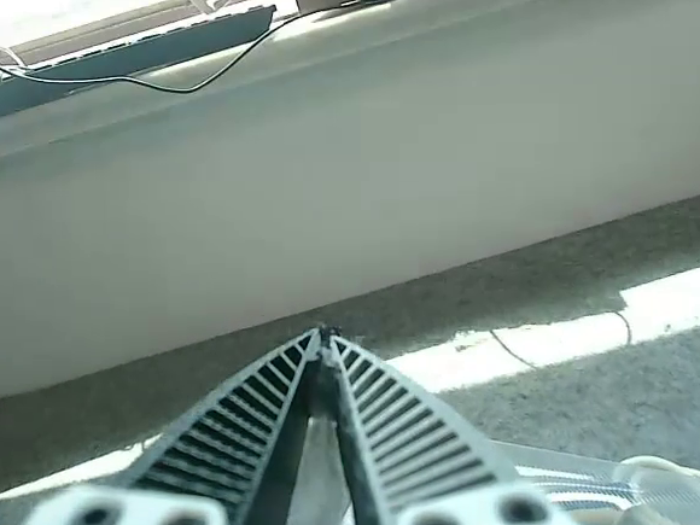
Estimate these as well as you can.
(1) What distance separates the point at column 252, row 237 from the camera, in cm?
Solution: About 53.5 cm
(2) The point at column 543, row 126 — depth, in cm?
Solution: About 53.0 cm
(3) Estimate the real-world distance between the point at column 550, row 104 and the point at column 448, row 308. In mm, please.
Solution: About 219 mm
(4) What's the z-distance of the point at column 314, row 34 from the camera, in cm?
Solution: About 44.2 cm
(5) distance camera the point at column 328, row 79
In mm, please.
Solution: About 477 mm
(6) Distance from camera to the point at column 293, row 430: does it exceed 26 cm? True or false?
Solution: False
